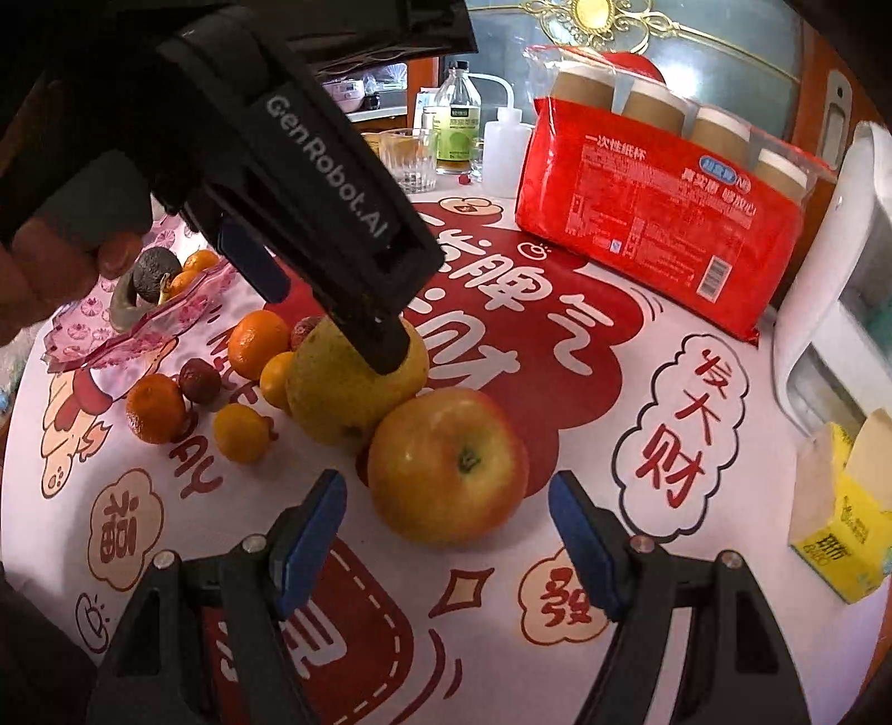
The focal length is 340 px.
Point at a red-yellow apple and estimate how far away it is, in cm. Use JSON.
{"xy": [449, 465], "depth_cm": 11.6}
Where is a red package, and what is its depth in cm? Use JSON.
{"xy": [657, 223], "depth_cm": 23.8}
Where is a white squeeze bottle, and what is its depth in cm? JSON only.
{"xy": [504, 145], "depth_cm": 36.1}
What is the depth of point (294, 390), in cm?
13.6
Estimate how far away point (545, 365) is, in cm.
22.1
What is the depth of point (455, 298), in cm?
26.2
